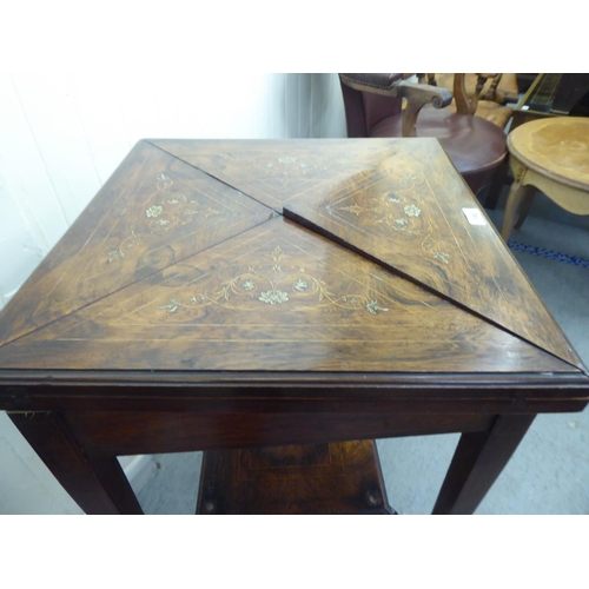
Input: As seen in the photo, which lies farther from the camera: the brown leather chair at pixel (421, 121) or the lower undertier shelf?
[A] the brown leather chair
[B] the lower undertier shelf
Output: [A] the brown leather chair
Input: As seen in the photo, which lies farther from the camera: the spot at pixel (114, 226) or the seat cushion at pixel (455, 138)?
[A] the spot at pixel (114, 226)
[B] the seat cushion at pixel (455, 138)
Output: [B] the seat cushion at pixel (455, 138)
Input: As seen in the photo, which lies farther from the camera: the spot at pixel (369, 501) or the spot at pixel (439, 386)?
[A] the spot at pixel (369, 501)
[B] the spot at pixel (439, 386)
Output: [A] the spot at pixel (369, 501)
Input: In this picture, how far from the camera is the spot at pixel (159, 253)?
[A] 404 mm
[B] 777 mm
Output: [B] 777 mm
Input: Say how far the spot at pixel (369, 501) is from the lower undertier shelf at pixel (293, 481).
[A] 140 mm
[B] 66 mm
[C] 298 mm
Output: [A] 140 mm
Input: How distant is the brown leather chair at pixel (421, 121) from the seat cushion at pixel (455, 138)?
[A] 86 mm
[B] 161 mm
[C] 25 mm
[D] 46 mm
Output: [B] 161 mm
